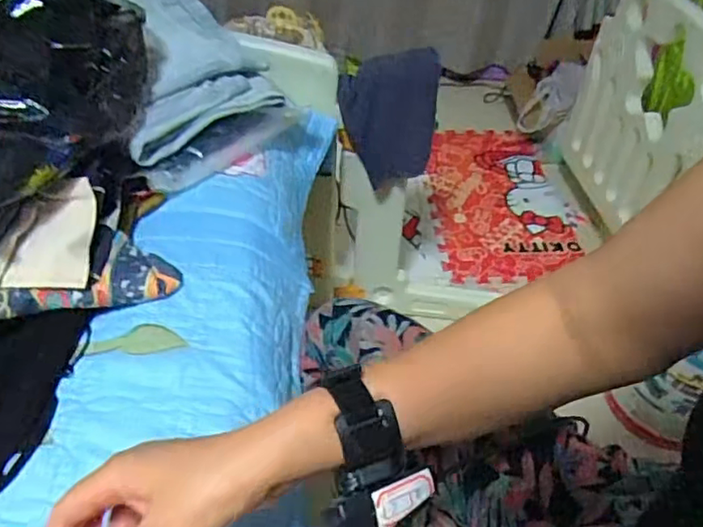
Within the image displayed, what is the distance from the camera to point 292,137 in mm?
878

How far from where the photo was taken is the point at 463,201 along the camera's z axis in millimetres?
1579

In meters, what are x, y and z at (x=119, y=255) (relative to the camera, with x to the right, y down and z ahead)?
(-0.222, -0.008, 0.594)

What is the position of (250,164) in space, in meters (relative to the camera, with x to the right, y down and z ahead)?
(-0.125, -0.124, 0.765)

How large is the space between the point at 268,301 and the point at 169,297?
0.325 ft

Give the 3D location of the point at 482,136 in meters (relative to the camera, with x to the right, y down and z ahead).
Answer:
(0.399, -0.384, 1.800)

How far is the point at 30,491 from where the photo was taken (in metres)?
0.467

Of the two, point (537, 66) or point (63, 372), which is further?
point (537, 66)

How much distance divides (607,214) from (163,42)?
1065 mm

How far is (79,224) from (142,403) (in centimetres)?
18.4

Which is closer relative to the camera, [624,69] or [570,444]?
[570,444]

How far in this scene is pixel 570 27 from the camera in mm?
1832

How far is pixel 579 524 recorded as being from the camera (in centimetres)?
41.7

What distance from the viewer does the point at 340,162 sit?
1.045m

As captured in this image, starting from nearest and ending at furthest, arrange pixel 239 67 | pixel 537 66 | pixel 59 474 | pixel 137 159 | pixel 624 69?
1. pixel 59 474
2. pixel 137 159
3. pixel 239 67
4. pixel 624 69
5. pixel 537 66

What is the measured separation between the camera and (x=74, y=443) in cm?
49.5

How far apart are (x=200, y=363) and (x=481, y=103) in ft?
5.352

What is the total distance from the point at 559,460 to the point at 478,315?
188mm

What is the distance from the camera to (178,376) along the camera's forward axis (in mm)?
545

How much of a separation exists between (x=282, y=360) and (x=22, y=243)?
10.14 inches

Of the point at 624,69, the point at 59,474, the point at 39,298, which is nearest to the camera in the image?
the point at 59,474

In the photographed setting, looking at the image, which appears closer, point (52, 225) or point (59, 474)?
point (59, 474)

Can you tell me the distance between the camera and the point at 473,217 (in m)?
1.532
